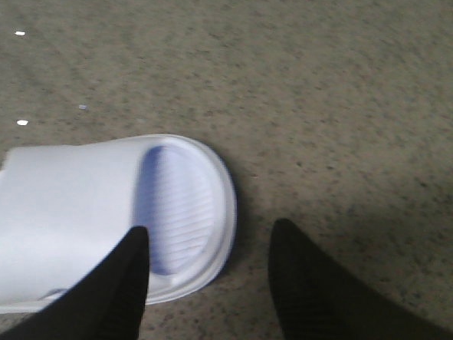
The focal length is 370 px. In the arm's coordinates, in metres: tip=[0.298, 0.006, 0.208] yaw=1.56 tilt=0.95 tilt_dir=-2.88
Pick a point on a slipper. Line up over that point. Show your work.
Slipper: at (44, 219)
Where the gripper would land: (276, 294)
Offset right in the picture ≈ -0.101 m
Offset up in the picture ≈ 0.037 m
Picture right, in the arm's axes = (cos(yaw), sin(yaw)) = (cos(1.56), sin(1.56)) = (0.011, 1.000)
Picture up, in the arm's axes = (-sin(yaw), cos(yaw)) = (-1.000, 0.011)
Move = offset right · picture right + offset up · picture up = -0.101 · (0.011, 1.000) + 0.037 · (-1.000, 0.011) = (-0.038, -0.101) m
Goal = tip + move = (0.298, 0.006) + (-0.038, -0.101) = (0.260, -0.095) m
Distance to move = √((-0.038)² + (-0.101)²) = 0.108 m
Lined up already (within 0.02 m)? 0.108 ≥ 0.02, so no
